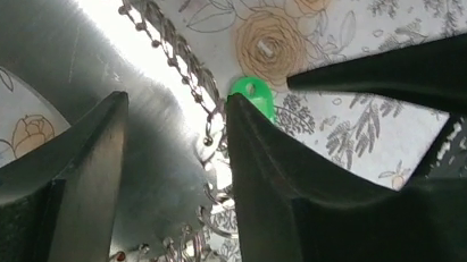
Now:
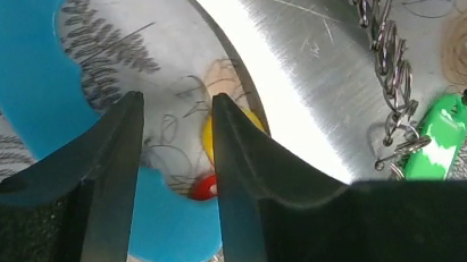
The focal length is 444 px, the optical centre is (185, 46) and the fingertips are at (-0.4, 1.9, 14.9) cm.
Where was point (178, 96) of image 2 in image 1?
out of view
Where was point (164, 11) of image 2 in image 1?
out of view
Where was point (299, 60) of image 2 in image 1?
[103, 91]
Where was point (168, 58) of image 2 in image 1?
out of view
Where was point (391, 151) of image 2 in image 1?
[213, 149]
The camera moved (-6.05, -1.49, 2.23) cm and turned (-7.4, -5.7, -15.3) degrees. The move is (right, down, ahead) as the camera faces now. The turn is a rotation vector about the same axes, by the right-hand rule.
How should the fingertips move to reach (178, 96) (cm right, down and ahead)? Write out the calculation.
Same point in image 1: out of view, so can't triangulate
Depth ≈ 15.4 cm
Right of the camera = (x − centre x) × depth / focal length = (178 − 185) × 15.4 / 444 = -0.2 cm
Down from the camera = (y − centre y) × depth / focal length = (96 − 46) × 15.4 / 444 = 1.7 cm
From the fingertips = (right, down, depth) − fingertips = (-0.2, 1.7, 15.4) − (-0.4, 1.9, 14.9) = (0.2, -0.2, 0.5) cm
Is that point where the fingertips would close? yes
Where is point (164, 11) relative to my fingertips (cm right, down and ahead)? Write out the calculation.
Same point in image 1: out of view, so can't triangulate
Depth ≈ 15.0 cm
Right of the camera = (x − centre x) × depth / focal length = (164 − 185) × 15.0 / 444 = -0.7 cm
Down from the camera = (y − centre y) × depth / focal length = (11 − 46) × 15.0 / 444 = -1.2 cm
From the fingertips = (right, down, depth) − fingertips = (-0.7, -1.2, 15.0) − (-0.4, 1.9, 14.9) = (-0.3, -3.1, 0.1) cm
Is that point where the fingertips would close? no
